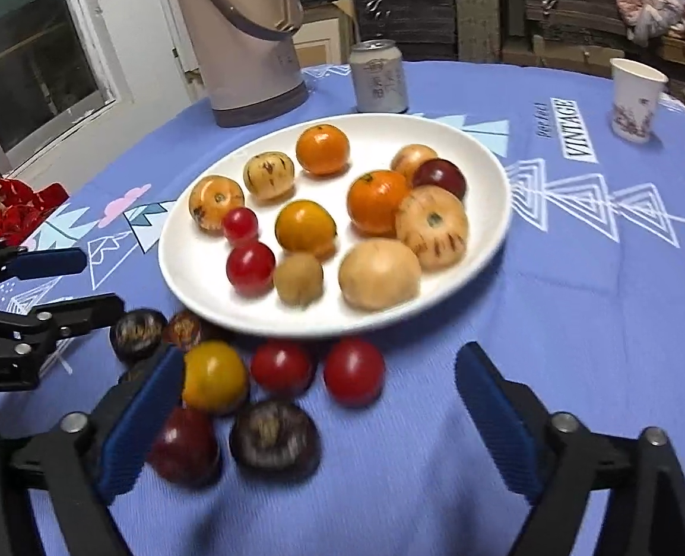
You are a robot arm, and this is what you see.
Of the spot at (419, 175) and the spot at (585, 53), the more remote from the camera is the spot at (585, 53).
The additional distance from the camera to the spot at (183, 34), beyond the spot at (222, 372), is 41.9 inches.
The vector from the spot at (183, 34) to the spot at (585, 53) has a length of 63.9 inches.
Out of the spot at (22, 269) and the spot at (150, 512), the one further from the camera is the spot at (22, 269).
A string stretched from the spot at (22, 269) to the spot at (150, 512) would measure 6.6 inches.
Looking through the camera, the spot at (327, 362) is about 6.7 inches away.
